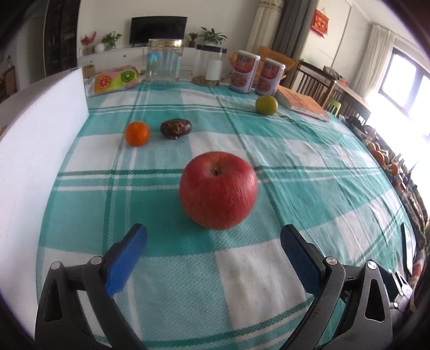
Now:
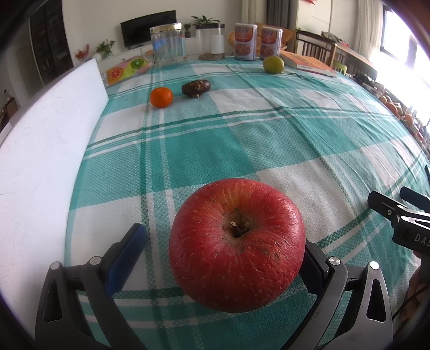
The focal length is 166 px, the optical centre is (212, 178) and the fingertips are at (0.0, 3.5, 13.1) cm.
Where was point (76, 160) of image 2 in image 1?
[47, 188]
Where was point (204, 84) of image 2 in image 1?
[184, 127]
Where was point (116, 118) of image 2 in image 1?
[90, 146]
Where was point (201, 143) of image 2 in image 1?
[166, 207]
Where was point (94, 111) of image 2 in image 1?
[72, 128]
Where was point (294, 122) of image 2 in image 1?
[270, 190]
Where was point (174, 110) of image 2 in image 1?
[147, 152]
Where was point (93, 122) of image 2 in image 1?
[68, 142]
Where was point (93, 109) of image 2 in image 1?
[71, 126]
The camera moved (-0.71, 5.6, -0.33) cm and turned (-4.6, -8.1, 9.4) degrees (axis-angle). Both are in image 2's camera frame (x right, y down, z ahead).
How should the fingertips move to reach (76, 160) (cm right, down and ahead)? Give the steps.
Same point in image 1: (47, 188)
Lens distortion: too large to triangulate
Depth ≈ 14.6 cm
Right of the camera ≈ -16.0 cm
Down from the camera ≈ -2.1 cm
Offset = (right, down, depth) - fingertips = (-16.0, -2.1, 14.6) - (0.0, 3.5, 13.1) = (-16.0, -5.6, 1.5) cm
Between the fingers? no
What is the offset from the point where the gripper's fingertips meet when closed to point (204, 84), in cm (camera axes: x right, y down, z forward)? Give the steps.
Same point in image 1: (184, 127)
Lens distortion: too large to triangulate
Depth ≈ 21.5 cm
Right of the camera ≈ -1.3 cm
Down from the camera ≈ -13.7 cm
Offset = (right, down, depth) - fingertips = (-1.3, -13.7, 21.5) - (0.0, 3.5, 13.1) = (-1.3, -17.2, 8.4) cm
Between the fingers? no
